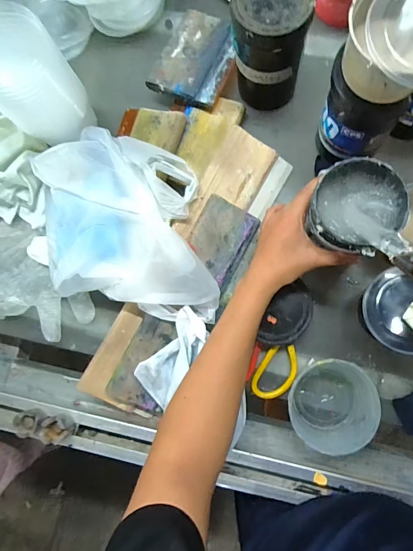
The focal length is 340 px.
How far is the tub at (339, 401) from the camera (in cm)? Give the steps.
Opposite edges: (334, 358), (334, 456)
Physical size ≈ 13.7 cm
Size in the image = 456 - 358 = 98 px
Distance = focal length × physical size / size in the image = 340 × 13.7 / 98 = 47.5 cm
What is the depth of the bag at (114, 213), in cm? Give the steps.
Opposite edges: (32, 160), (212, 321)
Physical size ≈ 35.7 cm
Size in the image = √((212 - 32)² + (321 - 160)²) = 241 px
Distance = focal length × physical size / size in the image = 340 × 35.7 / 241 = 50.4 cm
